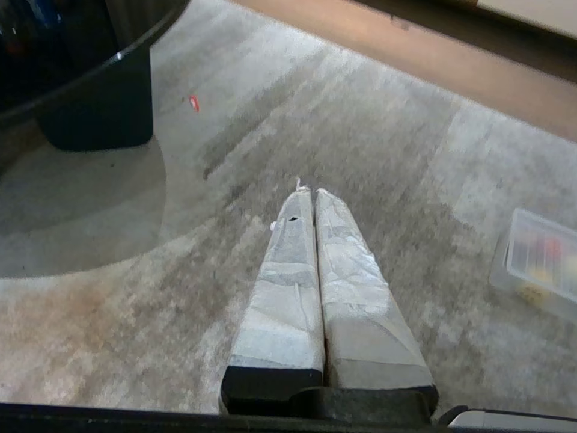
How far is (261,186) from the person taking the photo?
3.014 feet

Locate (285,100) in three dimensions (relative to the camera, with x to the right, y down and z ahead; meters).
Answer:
(-0.010, -0.330, 1.109)

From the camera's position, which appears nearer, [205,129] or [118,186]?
[118,186]

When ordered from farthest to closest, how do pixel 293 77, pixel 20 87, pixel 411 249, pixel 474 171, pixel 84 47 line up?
pixel 293 77
pixel 474 171
pixel 411 249
pixel 84 47
pixel 20 87

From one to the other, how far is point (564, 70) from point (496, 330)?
1.048 m

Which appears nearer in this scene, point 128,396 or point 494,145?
point 128,396

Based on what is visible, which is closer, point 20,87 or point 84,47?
point 20,87

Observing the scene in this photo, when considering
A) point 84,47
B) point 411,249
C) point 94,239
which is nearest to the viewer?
point 84,47

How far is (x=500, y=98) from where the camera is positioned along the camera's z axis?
47.66 inches

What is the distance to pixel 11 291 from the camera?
717mm

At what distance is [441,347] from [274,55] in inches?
38.10

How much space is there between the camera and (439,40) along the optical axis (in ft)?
4.539

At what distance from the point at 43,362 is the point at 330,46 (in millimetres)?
1183

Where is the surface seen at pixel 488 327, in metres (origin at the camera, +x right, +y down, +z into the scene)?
(0.390, 0.217, 0.767)

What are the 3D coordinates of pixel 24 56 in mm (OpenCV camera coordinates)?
(-319, -193, 457)

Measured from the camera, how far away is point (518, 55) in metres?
1.366

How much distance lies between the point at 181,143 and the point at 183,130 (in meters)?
0.046

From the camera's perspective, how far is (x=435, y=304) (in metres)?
0.786

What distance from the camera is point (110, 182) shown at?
886 mm

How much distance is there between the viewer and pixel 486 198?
962mm

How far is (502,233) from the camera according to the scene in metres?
0.907

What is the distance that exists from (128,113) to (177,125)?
0.161m

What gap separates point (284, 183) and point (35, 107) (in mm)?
585
